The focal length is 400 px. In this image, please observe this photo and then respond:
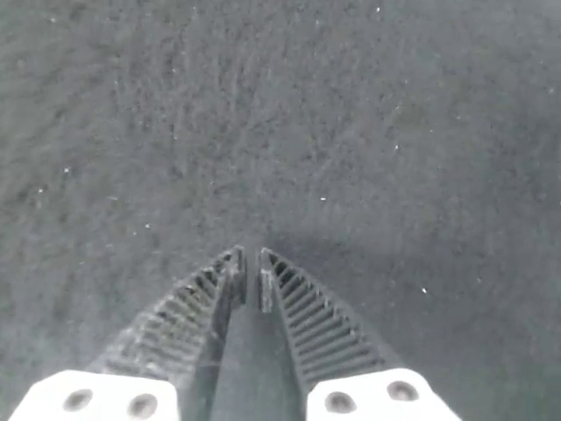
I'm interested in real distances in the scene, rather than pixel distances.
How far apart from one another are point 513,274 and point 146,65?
0.14 m

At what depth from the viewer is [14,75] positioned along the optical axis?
137 mm

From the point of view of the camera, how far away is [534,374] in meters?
0.13

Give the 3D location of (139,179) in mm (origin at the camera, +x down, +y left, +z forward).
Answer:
(-9, 46, 136)

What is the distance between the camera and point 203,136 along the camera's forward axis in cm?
13.7

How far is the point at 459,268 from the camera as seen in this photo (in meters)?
0.14

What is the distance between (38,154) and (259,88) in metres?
0.08

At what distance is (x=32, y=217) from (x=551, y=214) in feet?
0.59

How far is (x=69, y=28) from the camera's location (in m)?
0.14

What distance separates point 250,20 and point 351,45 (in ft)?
0.12

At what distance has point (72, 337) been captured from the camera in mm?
132

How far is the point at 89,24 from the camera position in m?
0.14

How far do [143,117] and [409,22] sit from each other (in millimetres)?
100

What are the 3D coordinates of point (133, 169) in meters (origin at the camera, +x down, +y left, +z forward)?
(-0.012, 0.048, 0.136)

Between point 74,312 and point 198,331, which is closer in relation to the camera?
point 198,331

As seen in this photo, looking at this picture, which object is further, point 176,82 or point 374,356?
point 176,82

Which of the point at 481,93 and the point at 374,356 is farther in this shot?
the point at 481,93

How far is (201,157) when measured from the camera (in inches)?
5.39

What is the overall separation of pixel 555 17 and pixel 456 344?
124 millimetres

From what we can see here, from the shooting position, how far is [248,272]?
134 millimetres

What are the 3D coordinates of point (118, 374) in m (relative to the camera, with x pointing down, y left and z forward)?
(0.033, 0.031, 0.078)
